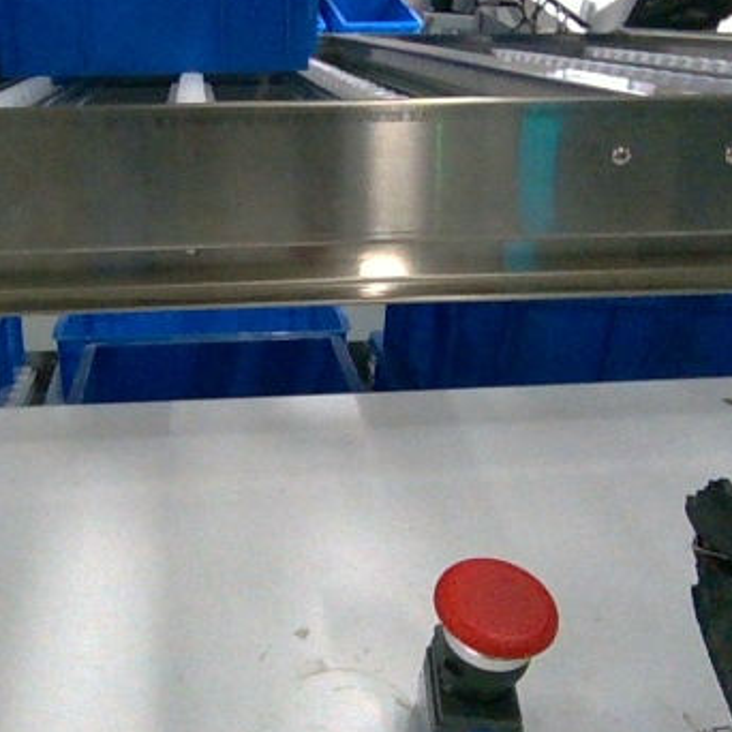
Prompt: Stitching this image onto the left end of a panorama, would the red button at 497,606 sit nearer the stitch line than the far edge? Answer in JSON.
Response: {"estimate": "yes"}

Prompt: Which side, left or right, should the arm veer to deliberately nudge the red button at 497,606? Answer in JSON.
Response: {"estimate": "right"}

